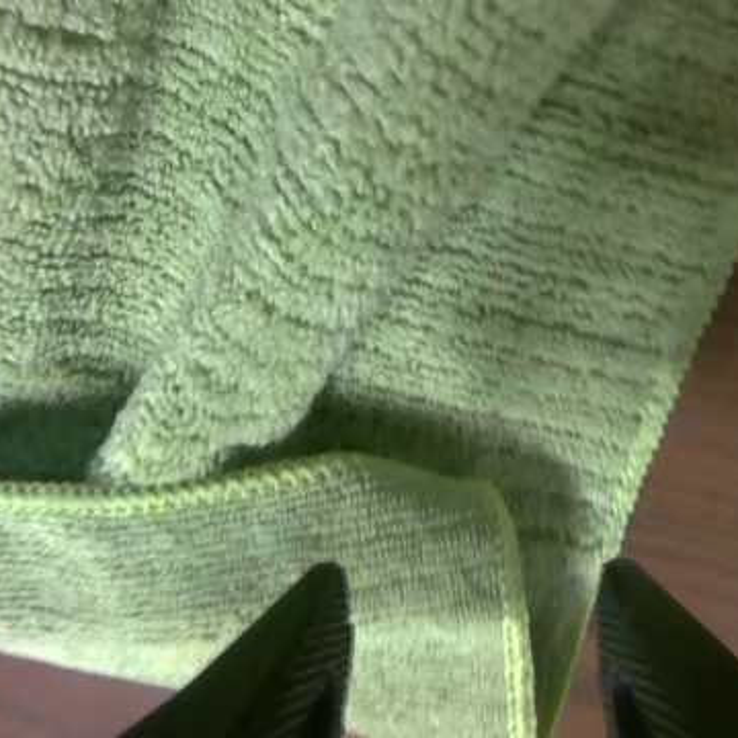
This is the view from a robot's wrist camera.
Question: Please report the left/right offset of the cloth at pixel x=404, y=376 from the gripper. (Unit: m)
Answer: left by 0.011 metres

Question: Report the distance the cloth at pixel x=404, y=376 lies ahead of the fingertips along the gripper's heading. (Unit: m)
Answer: about 0.036 metres

